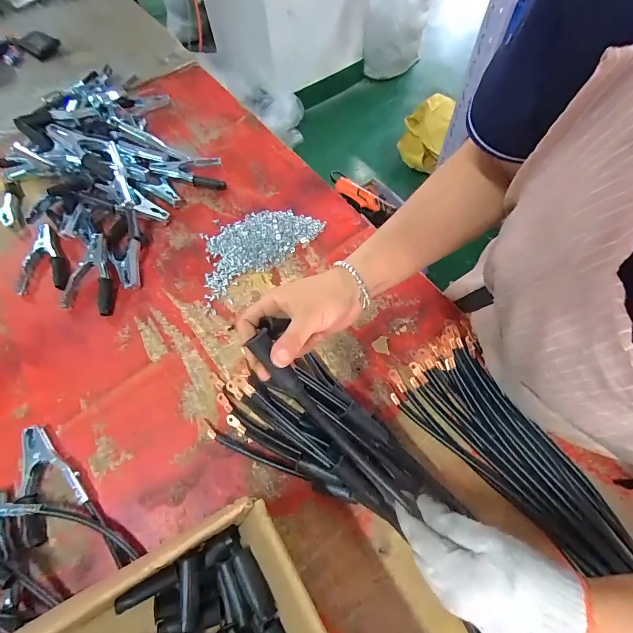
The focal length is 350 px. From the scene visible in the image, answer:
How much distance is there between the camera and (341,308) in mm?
318

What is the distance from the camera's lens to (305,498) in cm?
45.6

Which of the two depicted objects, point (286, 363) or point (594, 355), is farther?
point (286, 363)

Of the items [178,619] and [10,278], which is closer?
[178,619]

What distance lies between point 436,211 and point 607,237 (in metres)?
0.185

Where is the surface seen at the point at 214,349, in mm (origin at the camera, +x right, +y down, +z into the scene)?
(-159, 52, 554)

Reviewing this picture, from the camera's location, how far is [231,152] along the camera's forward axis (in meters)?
0.762

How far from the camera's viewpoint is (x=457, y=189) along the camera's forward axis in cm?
33.6

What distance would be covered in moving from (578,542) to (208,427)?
0.460 m

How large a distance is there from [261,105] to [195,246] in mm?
1743

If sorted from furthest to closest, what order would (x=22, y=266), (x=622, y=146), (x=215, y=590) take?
(x=22, y=266) > (x=215, y=590) > (x=622, y=146)

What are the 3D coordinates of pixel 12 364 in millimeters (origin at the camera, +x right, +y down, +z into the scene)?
(-483, 77, 560)

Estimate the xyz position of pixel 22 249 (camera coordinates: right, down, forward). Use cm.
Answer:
(-54.2, -12.3, 65.1)

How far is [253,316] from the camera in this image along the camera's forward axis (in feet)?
1.067

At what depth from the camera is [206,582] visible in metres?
0.388

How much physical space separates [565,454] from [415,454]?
0.614ft

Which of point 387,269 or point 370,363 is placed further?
point 370,363

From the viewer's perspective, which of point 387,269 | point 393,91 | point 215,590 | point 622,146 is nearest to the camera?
point 622,146

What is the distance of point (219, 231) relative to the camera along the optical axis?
0.664 m

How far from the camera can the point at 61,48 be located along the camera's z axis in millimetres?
976

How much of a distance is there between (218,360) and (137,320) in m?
0.158

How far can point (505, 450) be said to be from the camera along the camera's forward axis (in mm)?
458

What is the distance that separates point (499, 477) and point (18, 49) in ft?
4.928
